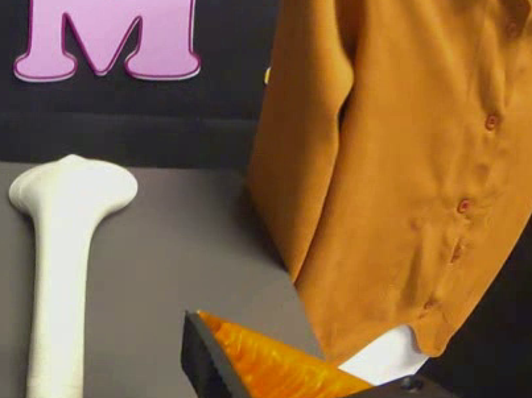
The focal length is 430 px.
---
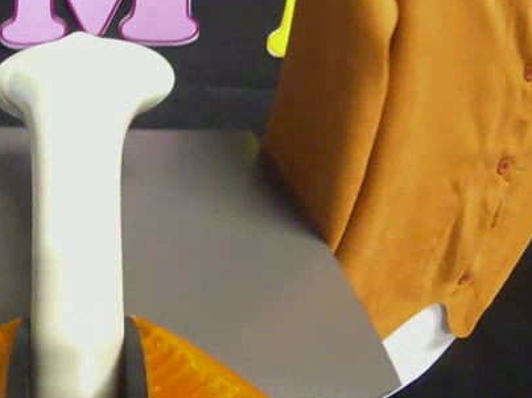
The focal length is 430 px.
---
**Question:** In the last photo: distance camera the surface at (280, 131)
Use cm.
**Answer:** 38.5

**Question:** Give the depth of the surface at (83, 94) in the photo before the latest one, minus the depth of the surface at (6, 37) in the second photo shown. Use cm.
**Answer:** 16.9

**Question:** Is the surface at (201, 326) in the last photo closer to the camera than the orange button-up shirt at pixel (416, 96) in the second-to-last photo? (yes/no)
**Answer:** Yes

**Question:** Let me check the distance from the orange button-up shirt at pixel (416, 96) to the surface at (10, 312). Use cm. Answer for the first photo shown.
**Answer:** 36.9

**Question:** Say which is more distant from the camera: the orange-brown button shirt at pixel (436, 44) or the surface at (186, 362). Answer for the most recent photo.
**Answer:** orange-brown button shirt at pixel (436, 44)

